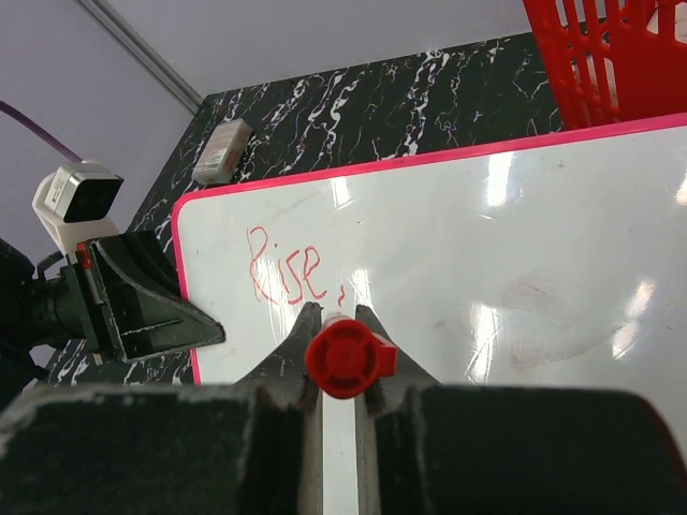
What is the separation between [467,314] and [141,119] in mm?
785

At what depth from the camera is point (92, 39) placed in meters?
0.714

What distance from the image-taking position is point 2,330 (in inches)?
12.65

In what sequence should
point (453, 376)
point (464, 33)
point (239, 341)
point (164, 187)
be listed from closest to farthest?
point (453, 376) < point (239, 341) < point (464, 33) < point (164, 187)

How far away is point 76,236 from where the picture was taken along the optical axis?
32.2 centimetres

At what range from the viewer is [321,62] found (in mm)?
681

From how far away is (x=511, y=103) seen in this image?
0.469 m

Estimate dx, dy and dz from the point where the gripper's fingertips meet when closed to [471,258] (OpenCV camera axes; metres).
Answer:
(0.071, -0.022, 0.084)

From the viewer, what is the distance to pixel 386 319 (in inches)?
10.25

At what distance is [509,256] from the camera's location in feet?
0.734

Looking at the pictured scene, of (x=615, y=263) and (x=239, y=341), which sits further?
(x=239, y=341)

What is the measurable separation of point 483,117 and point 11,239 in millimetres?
718

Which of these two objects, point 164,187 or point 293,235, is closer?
point 293,235

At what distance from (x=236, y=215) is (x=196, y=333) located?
0.096 m

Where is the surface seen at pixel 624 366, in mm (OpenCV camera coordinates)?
(137, 52, 206)

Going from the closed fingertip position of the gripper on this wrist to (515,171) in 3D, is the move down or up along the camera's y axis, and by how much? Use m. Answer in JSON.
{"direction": "up", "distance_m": 0.066}

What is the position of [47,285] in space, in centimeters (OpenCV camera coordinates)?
(-24.2, 1.9, 33.6)

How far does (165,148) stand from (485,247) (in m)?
0.787

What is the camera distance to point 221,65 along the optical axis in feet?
2.528

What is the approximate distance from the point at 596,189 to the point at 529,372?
0.101m

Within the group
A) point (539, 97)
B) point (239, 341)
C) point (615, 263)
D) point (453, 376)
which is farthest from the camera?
point (539, 97)

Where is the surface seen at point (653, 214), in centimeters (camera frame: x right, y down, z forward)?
(14.0, -2.2, 19.1)

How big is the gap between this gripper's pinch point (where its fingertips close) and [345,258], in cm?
12.2

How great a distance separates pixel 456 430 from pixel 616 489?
0.037 ft

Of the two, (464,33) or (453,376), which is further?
(464,33)

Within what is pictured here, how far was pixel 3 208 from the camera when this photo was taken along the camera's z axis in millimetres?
642

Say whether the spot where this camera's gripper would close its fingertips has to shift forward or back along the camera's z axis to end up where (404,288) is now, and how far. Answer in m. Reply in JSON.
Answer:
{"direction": "forward", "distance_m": 0.104}
